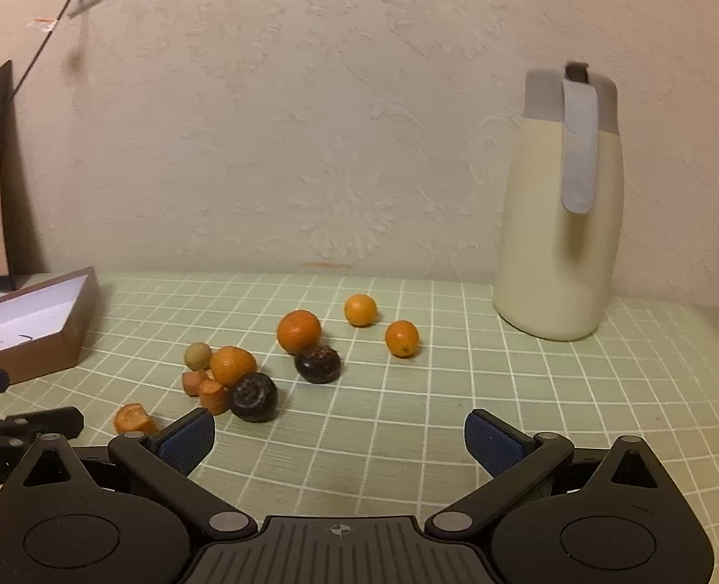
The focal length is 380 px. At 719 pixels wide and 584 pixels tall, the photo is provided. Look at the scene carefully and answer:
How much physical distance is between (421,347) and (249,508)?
217 millimetres

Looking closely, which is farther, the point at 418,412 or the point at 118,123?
the point at 118,123

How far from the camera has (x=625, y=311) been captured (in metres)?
0.407

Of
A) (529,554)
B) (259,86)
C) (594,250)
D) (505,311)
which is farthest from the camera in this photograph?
(259,86)

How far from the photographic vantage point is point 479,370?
0.327 metres

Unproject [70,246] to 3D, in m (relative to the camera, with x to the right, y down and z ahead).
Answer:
(-0.560, -0.101, 0.587)

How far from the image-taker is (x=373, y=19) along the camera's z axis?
0.370 m

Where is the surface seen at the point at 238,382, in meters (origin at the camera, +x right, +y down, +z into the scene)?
(-0.095, 0.070, 0.285)

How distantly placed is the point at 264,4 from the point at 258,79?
107 millimetres

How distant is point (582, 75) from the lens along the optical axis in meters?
0.250

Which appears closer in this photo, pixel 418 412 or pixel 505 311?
pixel 418 412

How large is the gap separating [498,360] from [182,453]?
30.4 cm

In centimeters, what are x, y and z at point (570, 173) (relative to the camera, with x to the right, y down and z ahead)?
(16.0, -9.2, 25.0)

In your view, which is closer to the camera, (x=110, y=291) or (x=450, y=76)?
(x=450, y=76)

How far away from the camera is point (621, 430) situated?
246 mm

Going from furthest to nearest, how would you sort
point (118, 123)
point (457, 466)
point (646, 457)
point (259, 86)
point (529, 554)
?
point (118, 123), point (259, 86), point (457, 466), point (646, 457), point (529, 554)

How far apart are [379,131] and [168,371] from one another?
0.359 meters

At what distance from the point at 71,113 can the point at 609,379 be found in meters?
0.844

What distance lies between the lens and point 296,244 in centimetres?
52.2

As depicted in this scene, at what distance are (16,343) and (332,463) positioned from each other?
0.483 meters

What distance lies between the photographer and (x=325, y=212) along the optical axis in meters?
0.496

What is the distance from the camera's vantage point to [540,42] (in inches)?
13.62

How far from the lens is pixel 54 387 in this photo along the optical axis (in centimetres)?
30.1
